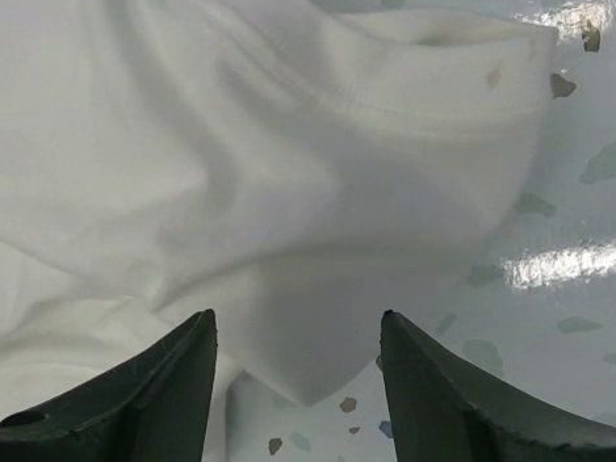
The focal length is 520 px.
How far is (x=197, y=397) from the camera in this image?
0.120m

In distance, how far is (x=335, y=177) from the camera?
174mm

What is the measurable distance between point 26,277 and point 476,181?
181mm

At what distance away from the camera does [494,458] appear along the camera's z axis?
0.062 meters

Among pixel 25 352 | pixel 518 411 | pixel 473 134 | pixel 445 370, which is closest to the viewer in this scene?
pixel 518 411

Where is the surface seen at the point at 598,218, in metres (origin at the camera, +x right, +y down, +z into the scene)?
(0.103, -0.004, 0.184)

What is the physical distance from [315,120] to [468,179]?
5.6 centimetres

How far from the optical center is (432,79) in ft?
0.564

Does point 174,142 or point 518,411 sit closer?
point 518,411

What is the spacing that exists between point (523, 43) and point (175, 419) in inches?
6.00

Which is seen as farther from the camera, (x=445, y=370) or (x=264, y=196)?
(x=264, y=196)

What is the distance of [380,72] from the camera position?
175mm

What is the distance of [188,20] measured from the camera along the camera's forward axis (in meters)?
0.178

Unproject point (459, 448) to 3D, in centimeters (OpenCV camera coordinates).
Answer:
(2.3, 3.3, 7.6)

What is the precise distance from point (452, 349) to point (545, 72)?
107 mm

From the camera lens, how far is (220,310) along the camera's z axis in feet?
0.618

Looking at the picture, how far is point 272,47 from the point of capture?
0.578 feet

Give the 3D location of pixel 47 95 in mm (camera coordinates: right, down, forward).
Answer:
(-97, -51, 193)

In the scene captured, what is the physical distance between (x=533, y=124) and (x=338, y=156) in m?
0.066

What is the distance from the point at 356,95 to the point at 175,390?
0.386ft

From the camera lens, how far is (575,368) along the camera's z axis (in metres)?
0.195

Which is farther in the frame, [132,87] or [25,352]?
[25,352]

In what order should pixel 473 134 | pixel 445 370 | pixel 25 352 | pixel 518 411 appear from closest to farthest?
1. pixel 518 411
2. pixel 445 370
3. pixel 473 134
4. pixel 25 352
